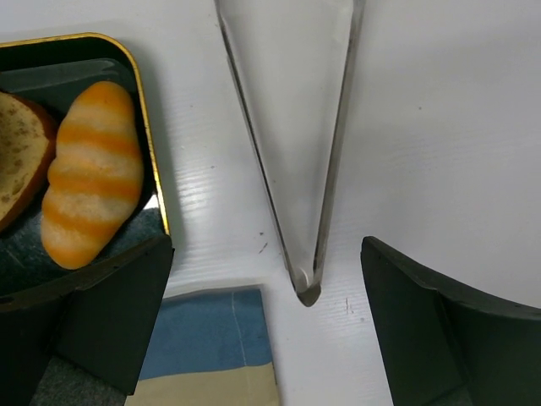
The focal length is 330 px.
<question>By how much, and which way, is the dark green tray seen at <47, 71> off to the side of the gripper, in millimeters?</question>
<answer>160 millimeters to the left</answer>
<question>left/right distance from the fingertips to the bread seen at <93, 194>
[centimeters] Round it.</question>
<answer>11 centimeters to the left</answer>
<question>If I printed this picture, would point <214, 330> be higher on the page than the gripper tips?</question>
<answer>no</answer>
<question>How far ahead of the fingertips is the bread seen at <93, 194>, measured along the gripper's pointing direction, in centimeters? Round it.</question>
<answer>6 centimeters</answer>
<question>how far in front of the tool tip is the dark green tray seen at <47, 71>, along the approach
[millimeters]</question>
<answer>139 millimeters</answer>
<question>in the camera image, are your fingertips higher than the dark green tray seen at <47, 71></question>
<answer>no</answer>
